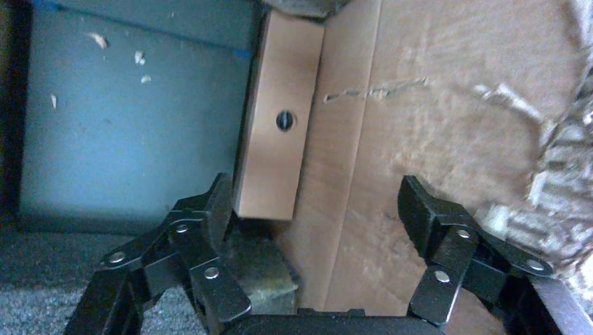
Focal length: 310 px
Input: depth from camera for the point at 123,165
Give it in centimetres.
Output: 28cm
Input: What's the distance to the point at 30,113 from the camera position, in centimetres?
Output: 25cm
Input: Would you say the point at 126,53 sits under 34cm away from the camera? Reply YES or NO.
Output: YES
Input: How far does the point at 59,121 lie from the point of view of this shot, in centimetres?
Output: 25cm
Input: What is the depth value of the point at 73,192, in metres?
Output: 0.27m
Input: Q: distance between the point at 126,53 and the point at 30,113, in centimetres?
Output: 9cm
